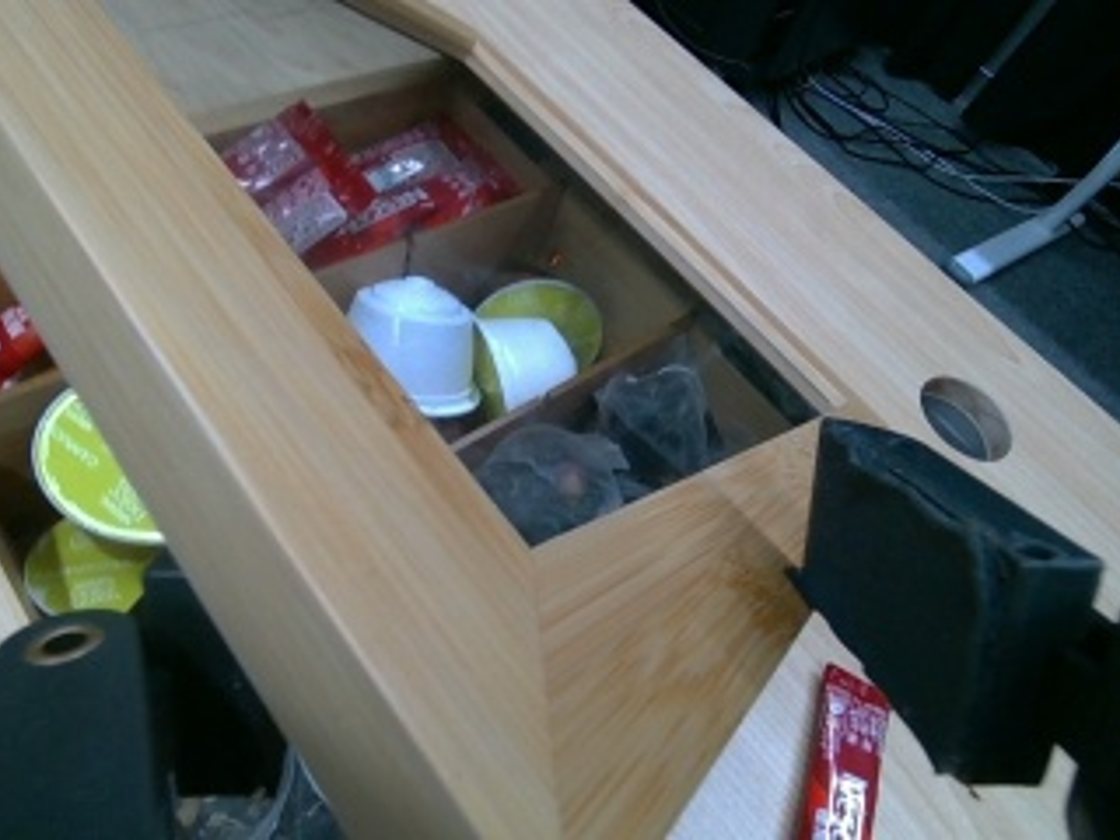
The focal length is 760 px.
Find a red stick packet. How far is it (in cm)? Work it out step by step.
Pixel: (834, 764)
Endpoints: (814, 751), (879, 763)
Size in the image = √((879 - 814)² + (763 - 751)²) = 66 px
Physical size ≈ 2.2 cm
Distance = focal length · physical size / size in the image = 760 · 2.2 / 66 = 25.3 cm
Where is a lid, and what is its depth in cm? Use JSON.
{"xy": [85, 484], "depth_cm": 17.7}
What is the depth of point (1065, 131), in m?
1.87
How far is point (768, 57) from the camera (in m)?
1.62
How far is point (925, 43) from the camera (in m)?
1.97
